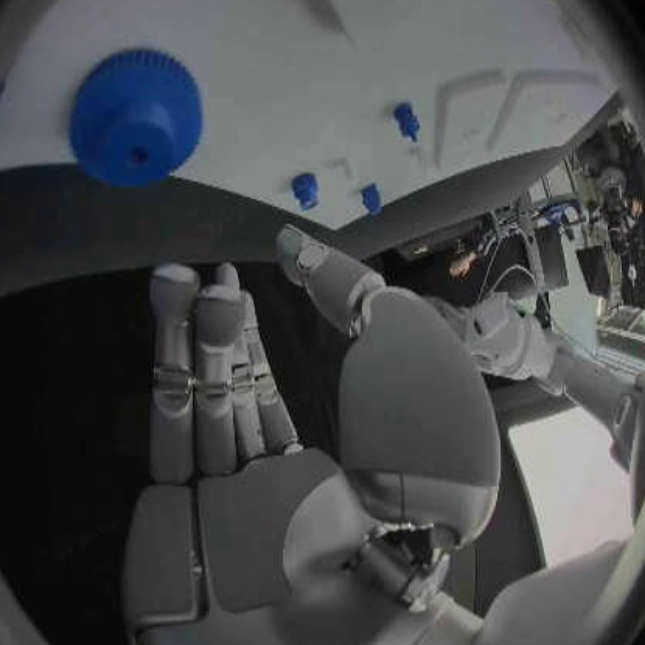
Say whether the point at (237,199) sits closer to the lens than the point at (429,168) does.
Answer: Yes.
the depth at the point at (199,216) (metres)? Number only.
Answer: 0.162
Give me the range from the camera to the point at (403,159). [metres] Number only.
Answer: 0.175
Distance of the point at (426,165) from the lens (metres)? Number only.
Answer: 0.195
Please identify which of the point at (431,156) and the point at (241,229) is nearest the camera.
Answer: point at (431,156)
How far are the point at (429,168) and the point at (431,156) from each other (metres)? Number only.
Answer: 0.028
